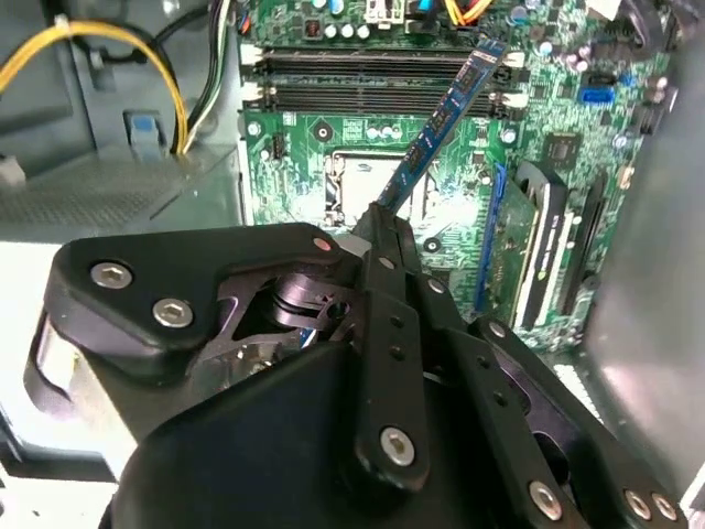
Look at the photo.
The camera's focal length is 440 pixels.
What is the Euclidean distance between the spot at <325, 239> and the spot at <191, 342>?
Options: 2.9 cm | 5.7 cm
5.7 cm
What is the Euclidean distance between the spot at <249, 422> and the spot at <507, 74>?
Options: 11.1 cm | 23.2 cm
23.2 cm
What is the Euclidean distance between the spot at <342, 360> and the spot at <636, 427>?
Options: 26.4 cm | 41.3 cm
26.4 cm
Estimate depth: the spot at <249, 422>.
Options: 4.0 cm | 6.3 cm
6.3 cm
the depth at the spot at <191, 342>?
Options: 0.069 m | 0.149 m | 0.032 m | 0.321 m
0.069 m
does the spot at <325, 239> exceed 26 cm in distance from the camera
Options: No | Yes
No
